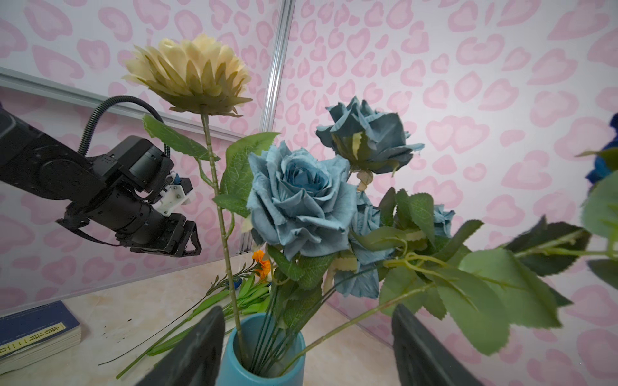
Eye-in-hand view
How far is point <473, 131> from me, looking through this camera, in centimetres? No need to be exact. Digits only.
47
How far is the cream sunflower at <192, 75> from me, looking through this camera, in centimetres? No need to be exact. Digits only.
18
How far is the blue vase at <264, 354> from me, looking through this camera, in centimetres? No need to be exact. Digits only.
21
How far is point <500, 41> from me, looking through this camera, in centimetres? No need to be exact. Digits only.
45
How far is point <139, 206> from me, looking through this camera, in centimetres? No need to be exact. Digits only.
33
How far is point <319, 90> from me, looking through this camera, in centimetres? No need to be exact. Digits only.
71
